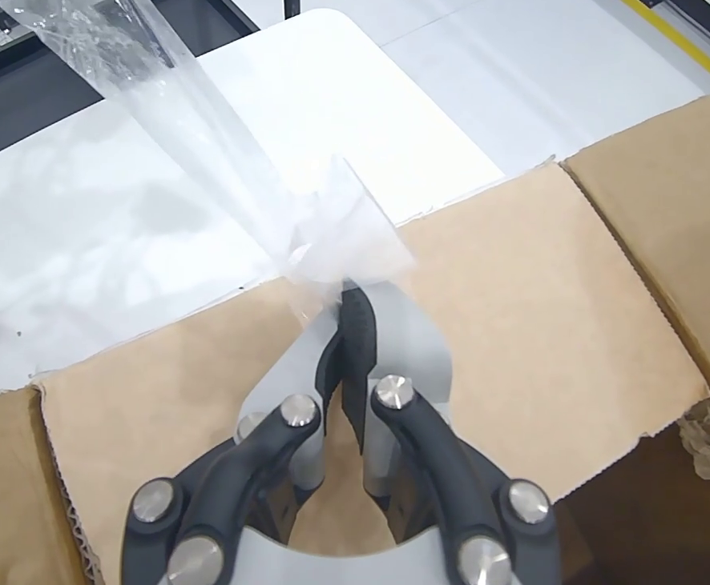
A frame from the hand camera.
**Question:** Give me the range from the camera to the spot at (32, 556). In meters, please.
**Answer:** Around 0.109 meters.

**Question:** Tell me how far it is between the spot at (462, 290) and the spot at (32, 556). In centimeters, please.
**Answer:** Somewhere around 16.5 centimeters.

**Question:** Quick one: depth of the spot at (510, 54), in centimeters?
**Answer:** 132.4 centimeters from the camera.

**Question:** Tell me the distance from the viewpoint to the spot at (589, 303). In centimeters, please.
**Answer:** I'd estimate 16.1 centimeters.

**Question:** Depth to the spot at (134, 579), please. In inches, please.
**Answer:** About 2.4 inches.

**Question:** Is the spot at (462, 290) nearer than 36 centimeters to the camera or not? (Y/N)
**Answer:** Y

